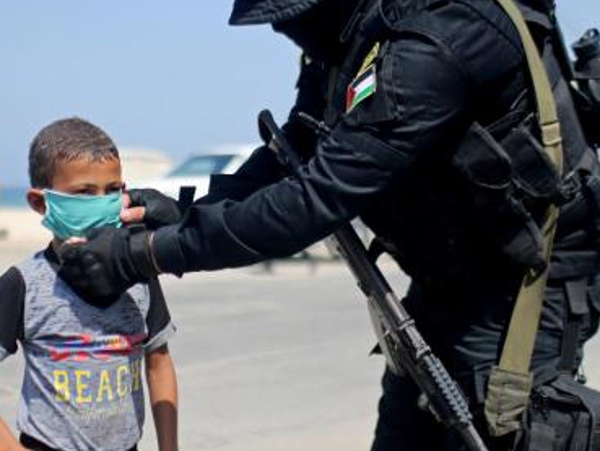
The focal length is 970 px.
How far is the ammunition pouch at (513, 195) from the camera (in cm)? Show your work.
Edge pixels: (473, 123), (546, 267)
Actual size ≈ 34.5 cm
Size in the image = √((546 - 473)² + (267 - 123)²) = 161 px
Depth = focal length · actual size / size in the image = 970 · 34.5 / 161 = 207.9 cm
